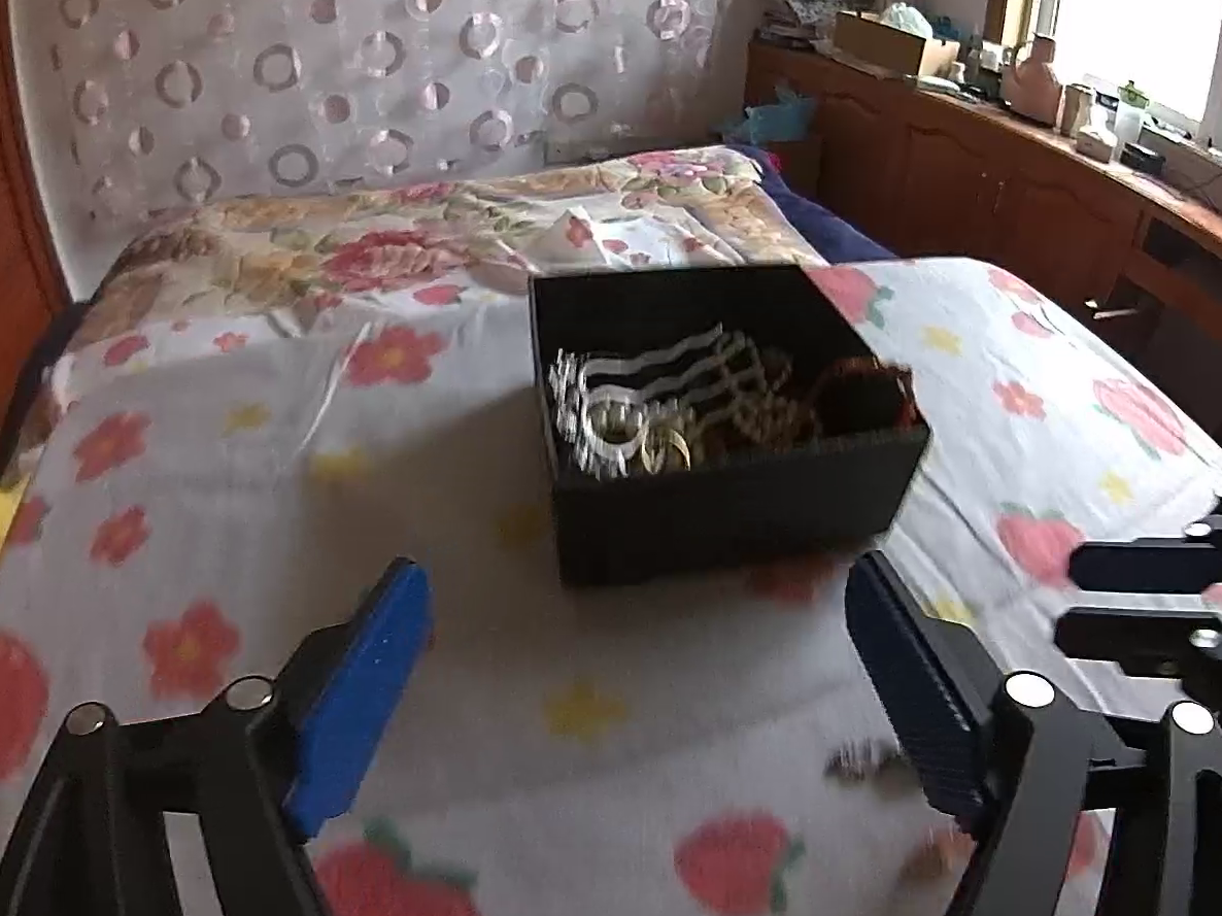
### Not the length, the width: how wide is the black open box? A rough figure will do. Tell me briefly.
roughly 13cm

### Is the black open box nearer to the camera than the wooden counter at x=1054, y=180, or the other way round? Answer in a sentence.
The black open box is closer to the camera.

